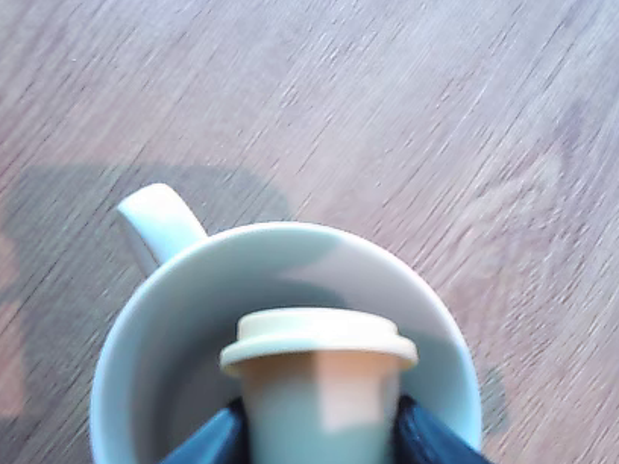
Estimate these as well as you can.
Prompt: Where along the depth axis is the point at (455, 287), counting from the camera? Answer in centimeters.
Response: 24 centimeters

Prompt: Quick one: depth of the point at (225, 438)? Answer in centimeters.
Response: 11 centimeters

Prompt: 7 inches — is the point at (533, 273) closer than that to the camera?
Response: no

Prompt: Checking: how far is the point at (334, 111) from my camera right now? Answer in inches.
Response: 10 inches

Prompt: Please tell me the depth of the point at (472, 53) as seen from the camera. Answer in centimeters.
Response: 28 centimeters

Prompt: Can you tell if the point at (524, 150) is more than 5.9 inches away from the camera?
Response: yes

